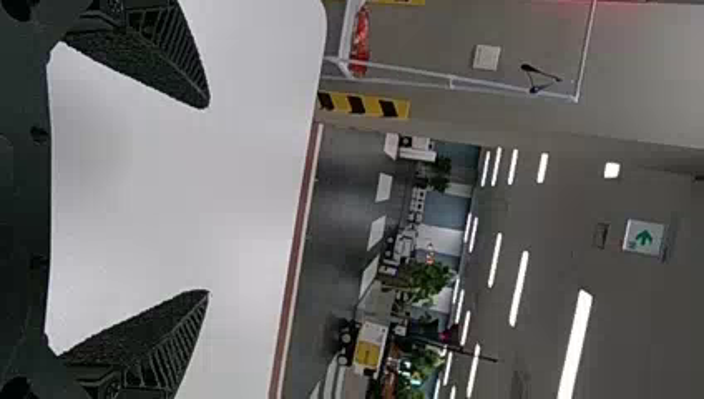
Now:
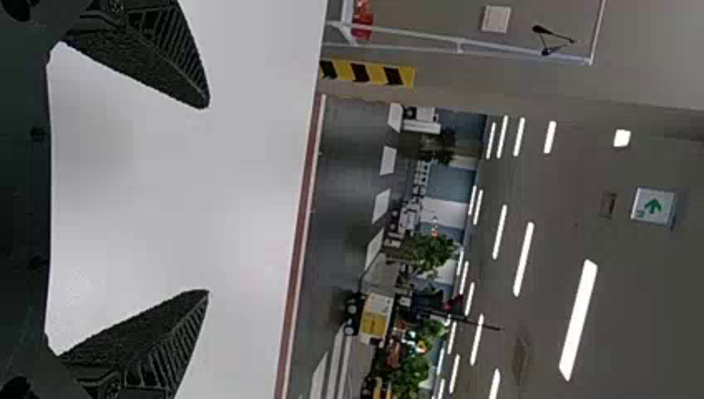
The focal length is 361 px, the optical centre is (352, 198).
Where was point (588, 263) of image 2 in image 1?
[583, 293]
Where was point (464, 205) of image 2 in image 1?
[459, 232]
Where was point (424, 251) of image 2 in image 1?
[419, 279]
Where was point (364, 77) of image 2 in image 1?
[360, 109]
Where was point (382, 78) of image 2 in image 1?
[378, 110]
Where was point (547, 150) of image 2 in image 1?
[540, 180]
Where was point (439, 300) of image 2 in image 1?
[434, 329]
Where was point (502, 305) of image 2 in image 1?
[498, 335]
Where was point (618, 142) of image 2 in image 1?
[608, 173]
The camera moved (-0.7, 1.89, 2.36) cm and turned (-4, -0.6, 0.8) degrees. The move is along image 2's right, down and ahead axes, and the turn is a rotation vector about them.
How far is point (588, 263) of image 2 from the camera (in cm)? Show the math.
In image 1: (583, 293)
Lens distortion: small
Without the rotation = (583, 293) rotated by (4, 0.6, -0.8) degrees = (586, 264)
Disparity in x = 586 - 588 = -2 px, too small to triangulate
Depth ≈ 359.0 cm
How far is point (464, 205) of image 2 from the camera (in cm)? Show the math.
In image 1: (459, 232)
Lens distortion: small
Without the rotation = (459, 232) rotated by (4, 0.6, -0.8) degrees = (463, 205)
Disparity in x = 463 - 464 = -1 px, too small to triangulate
Depth ≈ 1271.9 cm
